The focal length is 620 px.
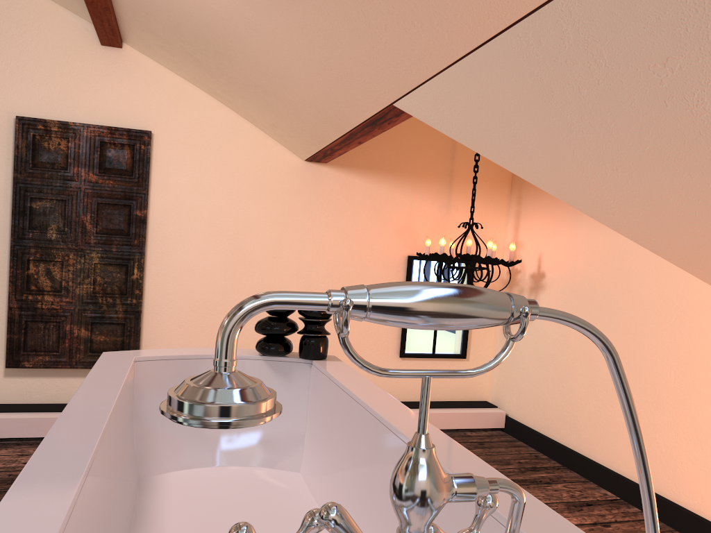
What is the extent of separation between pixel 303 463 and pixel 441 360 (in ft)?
6.47

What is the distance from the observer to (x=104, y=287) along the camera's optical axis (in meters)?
3.24

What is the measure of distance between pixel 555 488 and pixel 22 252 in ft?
9.43

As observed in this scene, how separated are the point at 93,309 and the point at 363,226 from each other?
1.57m

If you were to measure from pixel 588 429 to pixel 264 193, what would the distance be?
7.03ft

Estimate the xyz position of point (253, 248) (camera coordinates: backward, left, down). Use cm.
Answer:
(-351, 58, -25)

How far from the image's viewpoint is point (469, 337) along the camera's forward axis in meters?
3.94

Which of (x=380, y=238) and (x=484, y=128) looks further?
(x=380, y=238)

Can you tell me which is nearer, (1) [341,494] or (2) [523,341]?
(1) [341,494]

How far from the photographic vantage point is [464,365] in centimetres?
395

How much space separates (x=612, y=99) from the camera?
1240mm

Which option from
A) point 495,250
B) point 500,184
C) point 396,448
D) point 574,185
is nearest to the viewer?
point 396,448

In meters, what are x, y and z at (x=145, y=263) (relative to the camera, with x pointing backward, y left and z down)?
(-3.35, 1.14, -0.15)

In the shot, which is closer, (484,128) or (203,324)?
(484,128)

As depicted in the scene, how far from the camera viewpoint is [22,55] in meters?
3.14

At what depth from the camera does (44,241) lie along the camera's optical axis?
3.16 metres

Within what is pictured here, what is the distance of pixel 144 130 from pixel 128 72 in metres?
0.31

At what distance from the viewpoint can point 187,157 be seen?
11.1ft

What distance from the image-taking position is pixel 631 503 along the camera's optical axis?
2.76 m

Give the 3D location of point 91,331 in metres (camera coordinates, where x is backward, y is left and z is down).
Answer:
(-3.26, 1.40, 0.21)

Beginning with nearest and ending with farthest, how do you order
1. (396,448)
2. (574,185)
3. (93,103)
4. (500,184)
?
(396,448), (574,185), (93,103), (500,184)

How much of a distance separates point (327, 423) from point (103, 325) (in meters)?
1.86

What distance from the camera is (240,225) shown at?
348 cm
